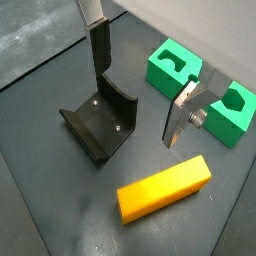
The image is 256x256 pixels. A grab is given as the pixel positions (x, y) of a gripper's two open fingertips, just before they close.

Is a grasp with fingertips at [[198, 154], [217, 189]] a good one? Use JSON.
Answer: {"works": false, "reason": "slips"}

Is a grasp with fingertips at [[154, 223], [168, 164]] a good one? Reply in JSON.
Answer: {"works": true}

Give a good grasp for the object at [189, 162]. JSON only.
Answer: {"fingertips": [[155, 172], [168, 212]]}

